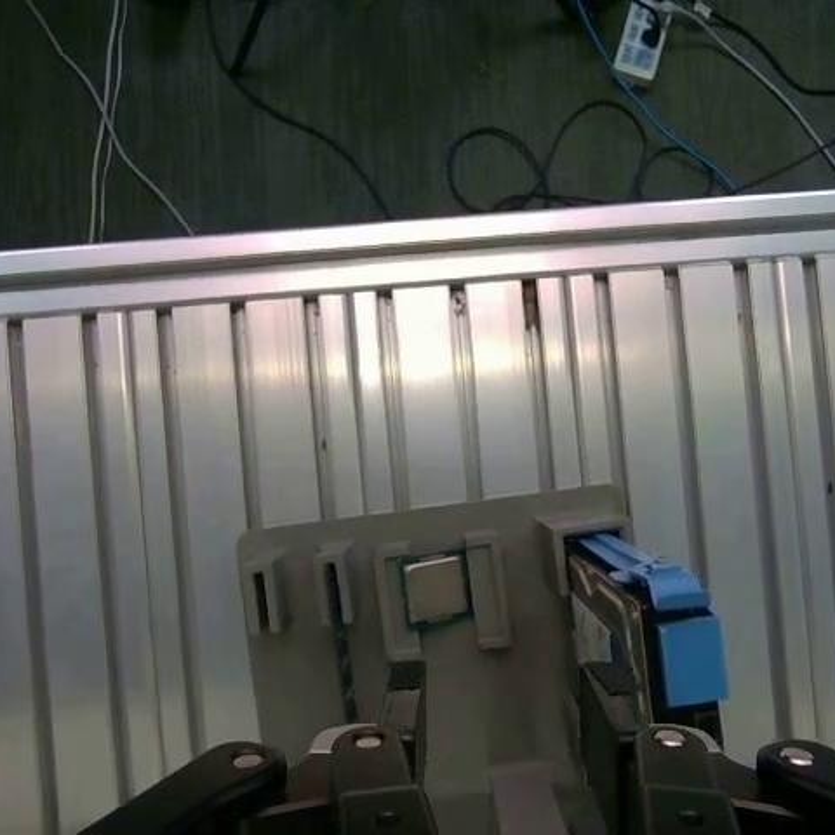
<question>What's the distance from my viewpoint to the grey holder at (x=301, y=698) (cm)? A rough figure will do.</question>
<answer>36 centimeters</answer>
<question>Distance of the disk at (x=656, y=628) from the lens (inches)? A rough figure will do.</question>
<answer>9 inches</answer>
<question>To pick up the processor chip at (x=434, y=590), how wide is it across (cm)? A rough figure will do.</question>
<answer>3 centimeters</answer>
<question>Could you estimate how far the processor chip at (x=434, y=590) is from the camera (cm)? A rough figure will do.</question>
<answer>36 centimeters</answer>
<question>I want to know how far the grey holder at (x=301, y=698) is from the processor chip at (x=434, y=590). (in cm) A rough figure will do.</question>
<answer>9 centimeters</answer>
